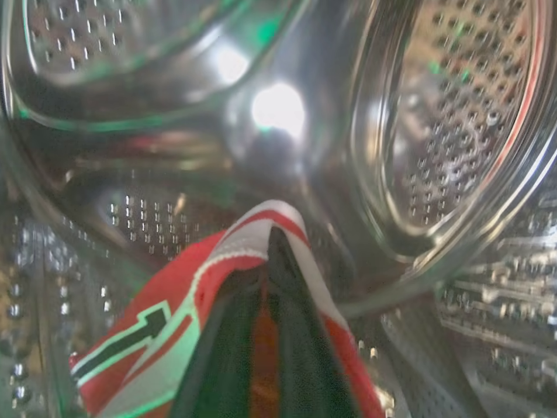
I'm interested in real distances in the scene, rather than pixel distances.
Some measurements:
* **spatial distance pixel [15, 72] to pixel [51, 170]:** 8.0 centimetres
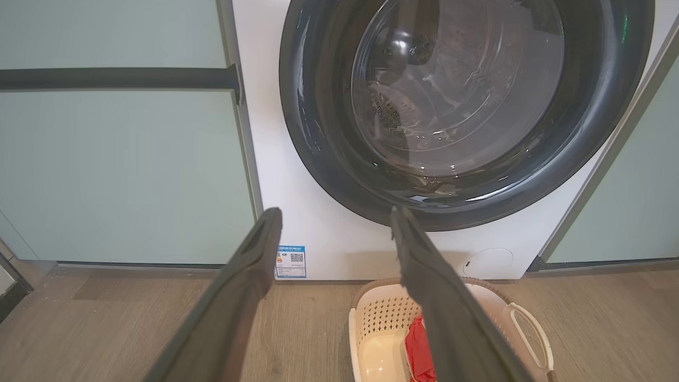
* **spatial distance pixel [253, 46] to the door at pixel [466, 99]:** 32.6 centimetres
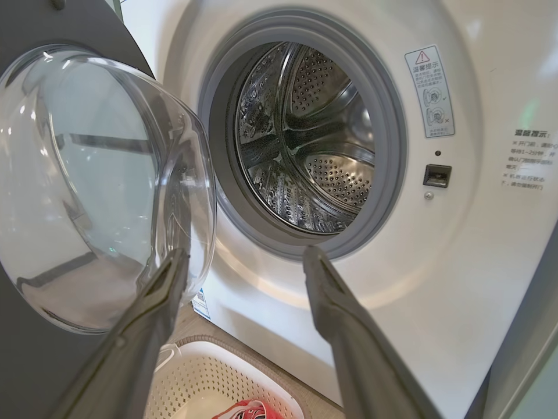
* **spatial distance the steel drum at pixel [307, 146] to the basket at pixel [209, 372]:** 57.9 centimetres
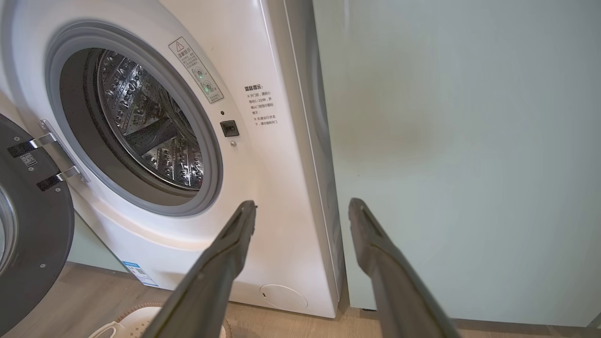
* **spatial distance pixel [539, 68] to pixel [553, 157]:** 10.3 centimetres
